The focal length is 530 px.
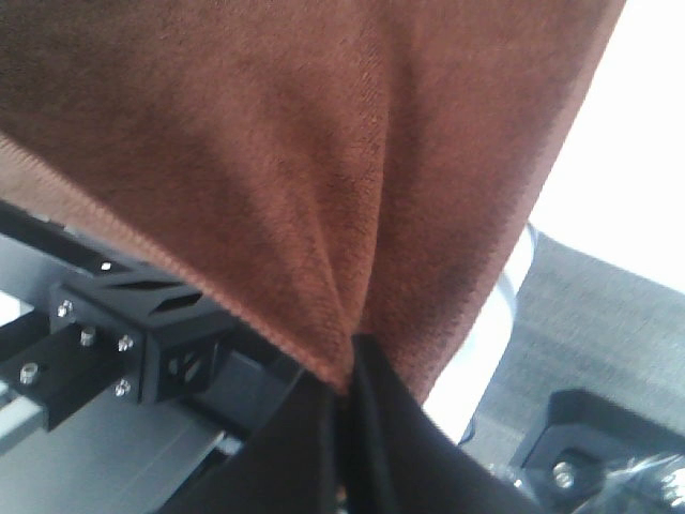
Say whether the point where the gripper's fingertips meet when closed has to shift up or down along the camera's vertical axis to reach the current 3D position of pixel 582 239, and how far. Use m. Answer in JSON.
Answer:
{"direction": "up", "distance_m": 0.031}

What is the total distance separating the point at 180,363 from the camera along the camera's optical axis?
0.376 m

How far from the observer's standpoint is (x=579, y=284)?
44.87 inches

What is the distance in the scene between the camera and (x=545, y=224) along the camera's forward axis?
0.235 m

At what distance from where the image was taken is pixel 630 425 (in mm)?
234

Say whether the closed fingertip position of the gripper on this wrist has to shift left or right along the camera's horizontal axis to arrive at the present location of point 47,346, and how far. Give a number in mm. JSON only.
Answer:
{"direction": "left", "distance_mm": 185}

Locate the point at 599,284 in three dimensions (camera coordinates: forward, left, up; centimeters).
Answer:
(112.4, -53.5, -9.5)

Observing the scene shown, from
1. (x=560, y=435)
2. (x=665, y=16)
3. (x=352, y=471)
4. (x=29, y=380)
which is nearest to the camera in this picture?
(x=352, y=471)

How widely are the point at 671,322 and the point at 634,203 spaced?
1.052 m

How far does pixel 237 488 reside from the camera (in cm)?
6.4

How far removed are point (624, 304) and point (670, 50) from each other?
105.7 centimetres

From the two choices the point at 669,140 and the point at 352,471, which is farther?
the point at 669,140

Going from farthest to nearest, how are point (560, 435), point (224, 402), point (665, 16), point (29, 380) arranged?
point (224, 402)
point (29, 380)
point (560, 435)
point (665, 16)

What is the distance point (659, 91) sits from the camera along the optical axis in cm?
19.9

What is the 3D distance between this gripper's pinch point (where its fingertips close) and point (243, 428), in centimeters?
34.2

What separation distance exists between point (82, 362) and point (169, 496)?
0.141 meters

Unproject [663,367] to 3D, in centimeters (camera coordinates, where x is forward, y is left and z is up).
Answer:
(113.7, -67.3, -27.2)

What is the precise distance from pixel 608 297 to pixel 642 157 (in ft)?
3.373

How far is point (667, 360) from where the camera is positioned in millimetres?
1128

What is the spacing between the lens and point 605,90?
20.6cm

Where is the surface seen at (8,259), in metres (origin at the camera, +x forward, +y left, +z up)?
(0.471, 0.291, -0.018)

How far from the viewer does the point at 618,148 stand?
0.695ft

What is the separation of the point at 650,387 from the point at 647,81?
1171mm

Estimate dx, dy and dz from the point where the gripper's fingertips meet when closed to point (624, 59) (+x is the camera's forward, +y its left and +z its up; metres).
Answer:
(0.079, -0.104, 0.097)

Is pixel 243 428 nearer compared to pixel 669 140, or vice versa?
pixel 669 140

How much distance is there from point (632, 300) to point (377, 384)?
3.865 feet

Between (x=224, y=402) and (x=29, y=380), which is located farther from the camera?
(x=224, y=402)
